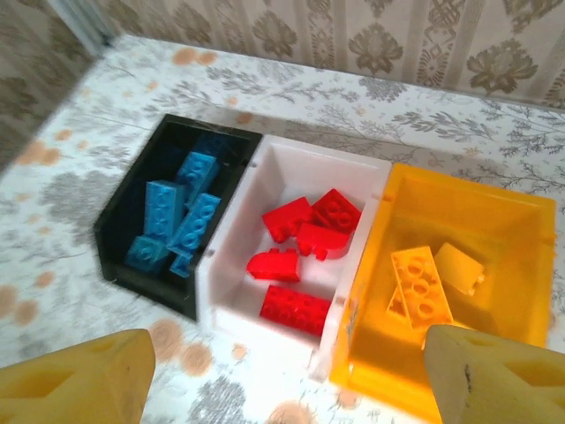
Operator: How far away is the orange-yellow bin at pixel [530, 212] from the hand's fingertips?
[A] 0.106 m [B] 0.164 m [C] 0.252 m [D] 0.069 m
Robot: C
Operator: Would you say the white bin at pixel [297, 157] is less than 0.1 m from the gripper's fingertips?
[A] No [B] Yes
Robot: A
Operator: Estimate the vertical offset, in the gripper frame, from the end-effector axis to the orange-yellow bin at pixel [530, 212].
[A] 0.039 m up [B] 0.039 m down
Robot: B
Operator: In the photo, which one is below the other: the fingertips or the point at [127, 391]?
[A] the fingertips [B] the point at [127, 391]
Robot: B
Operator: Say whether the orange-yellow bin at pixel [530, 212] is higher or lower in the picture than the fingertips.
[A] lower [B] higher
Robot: B
